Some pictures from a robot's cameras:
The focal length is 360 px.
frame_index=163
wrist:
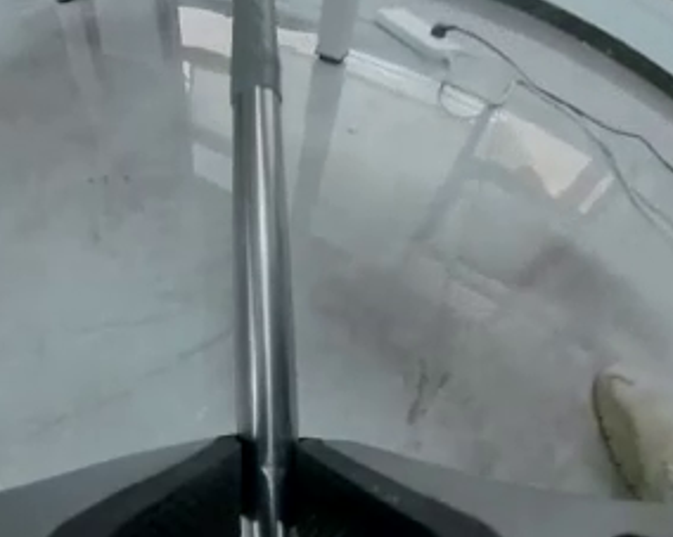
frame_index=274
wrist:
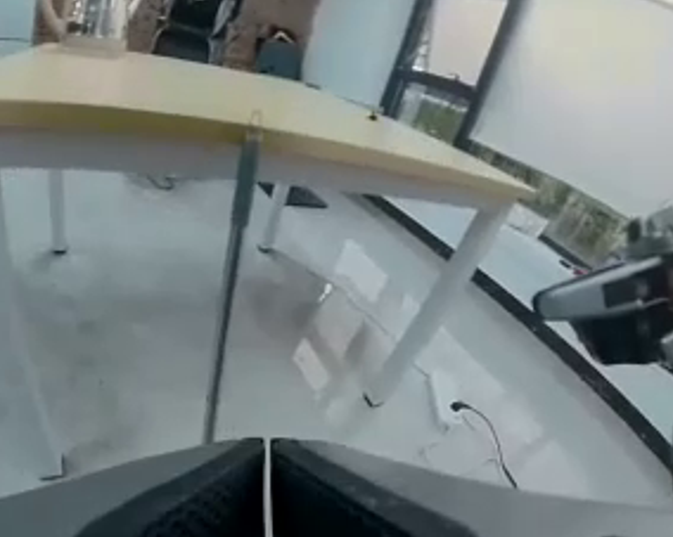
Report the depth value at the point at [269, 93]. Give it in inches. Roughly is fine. 27
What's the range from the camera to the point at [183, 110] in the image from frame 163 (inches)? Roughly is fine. 18
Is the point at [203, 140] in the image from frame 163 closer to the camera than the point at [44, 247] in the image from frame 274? Yes
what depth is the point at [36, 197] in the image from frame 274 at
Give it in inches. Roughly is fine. 51
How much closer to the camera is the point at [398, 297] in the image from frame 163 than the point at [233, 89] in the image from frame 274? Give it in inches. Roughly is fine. 9
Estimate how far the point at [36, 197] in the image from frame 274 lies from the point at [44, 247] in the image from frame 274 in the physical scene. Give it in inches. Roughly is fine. 18
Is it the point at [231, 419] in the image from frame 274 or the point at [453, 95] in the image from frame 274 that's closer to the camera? point at [231, 419] in the image from frame 274
